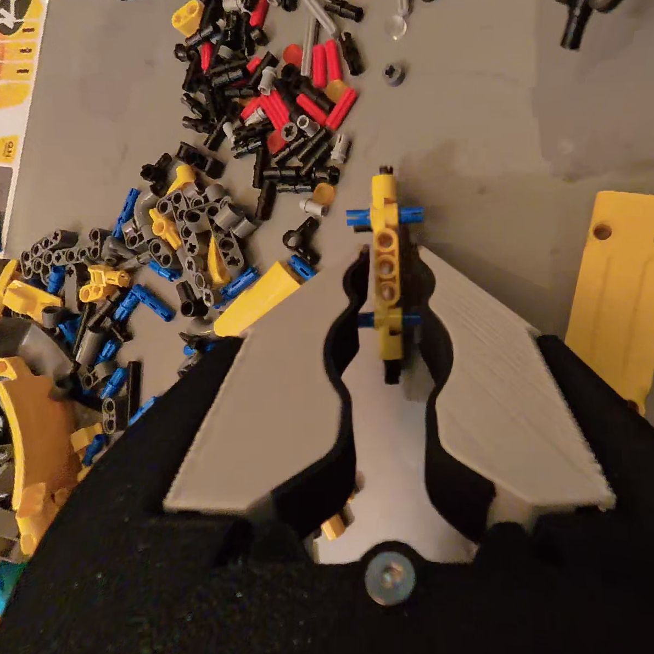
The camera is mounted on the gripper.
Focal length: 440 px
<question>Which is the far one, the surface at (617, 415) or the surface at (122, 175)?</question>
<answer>surface at (122, 175)</answer>
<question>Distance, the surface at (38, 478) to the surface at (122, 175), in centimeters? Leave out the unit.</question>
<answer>13.7</answer>
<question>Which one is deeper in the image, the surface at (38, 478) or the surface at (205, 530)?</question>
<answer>surface at (38, 478)</answer>
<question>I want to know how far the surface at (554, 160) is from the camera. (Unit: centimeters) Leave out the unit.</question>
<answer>12.9</answer>
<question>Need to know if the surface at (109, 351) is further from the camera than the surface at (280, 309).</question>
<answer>Yes</answer>
